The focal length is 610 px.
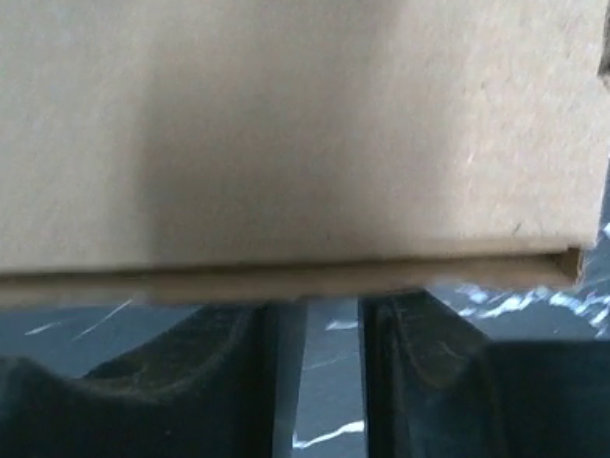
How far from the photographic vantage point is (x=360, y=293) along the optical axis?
0.326 feet

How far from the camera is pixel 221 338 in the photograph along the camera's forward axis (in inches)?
3.47

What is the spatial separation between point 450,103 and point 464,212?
18 millimetres

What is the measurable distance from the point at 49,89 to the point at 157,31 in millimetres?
17

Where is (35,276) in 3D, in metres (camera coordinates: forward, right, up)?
(0.098, -0.041, -0.007)

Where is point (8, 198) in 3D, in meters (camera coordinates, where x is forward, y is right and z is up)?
(0.092, -0.043, 0.005)

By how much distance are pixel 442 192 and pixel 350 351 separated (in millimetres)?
82

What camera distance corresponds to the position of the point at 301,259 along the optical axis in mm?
98

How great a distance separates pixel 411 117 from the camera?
90 mm

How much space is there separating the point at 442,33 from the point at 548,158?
1.05 inches

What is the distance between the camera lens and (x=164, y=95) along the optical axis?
0.287 ft

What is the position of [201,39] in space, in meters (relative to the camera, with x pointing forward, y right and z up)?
(0.085, -0.014, 0.026)

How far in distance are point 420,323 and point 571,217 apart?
0.032m

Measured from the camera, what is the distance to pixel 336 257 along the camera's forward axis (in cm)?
9.8

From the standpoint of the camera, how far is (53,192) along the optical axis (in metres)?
0.092

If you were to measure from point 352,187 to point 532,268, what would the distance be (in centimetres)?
3.5

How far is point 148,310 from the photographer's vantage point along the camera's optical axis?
15.8 centimetres

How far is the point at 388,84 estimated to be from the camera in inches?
3.48
